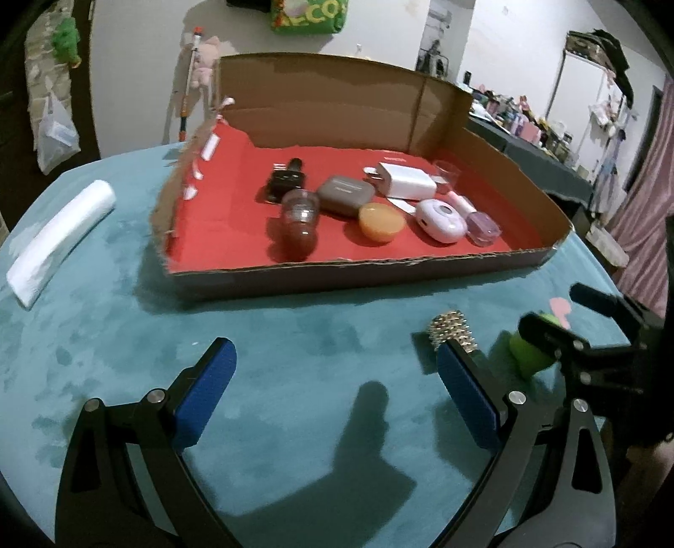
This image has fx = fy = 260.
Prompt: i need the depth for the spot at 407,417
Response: ~12.2 centimetres

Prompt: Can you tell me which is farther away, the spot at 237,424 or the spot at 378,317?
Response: the spot at 378,317

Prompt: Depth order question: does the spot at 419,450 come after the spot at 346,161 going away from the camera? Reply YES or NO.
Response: NO

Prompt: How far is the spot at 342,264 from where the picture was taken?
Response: ~13.6 centimetres

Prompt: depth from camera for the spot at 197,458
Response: ~8.8 centimetres

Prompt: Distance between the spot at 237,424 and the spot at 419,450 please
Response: ~9.6 centimetres

